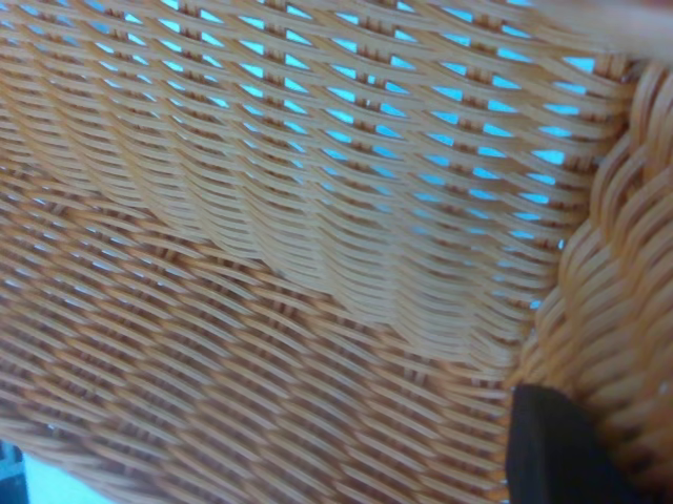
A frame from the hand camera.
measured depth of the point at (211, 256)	21.9 centimetres
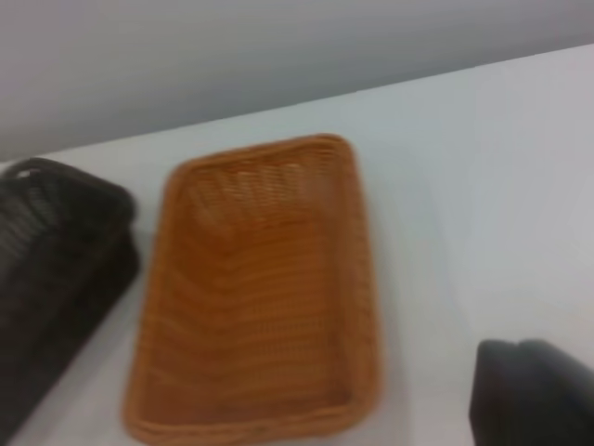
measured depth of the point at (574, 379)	10.7 centimetres
